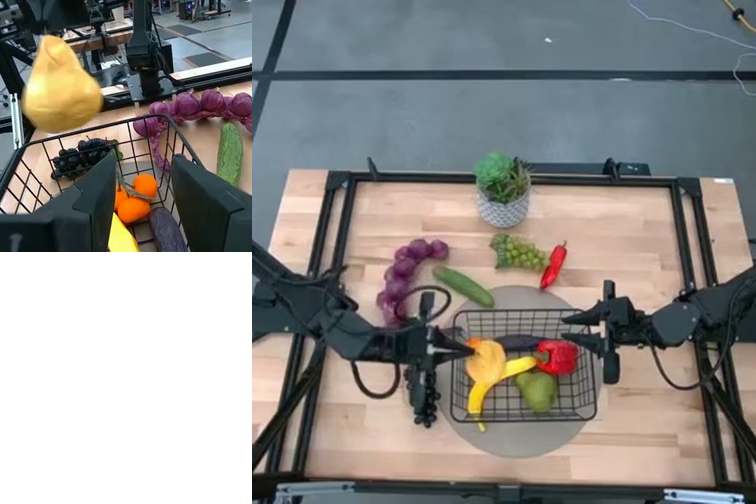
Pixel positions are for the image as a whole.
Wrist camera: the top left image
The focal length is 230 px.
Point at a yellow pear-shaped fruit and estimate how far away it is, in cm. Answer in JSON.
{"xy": [59, 85], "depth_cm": 18.9}
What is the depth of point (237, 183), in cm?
33.7
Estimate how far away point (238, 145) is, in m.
0.38
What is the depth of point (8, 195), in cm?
43.8
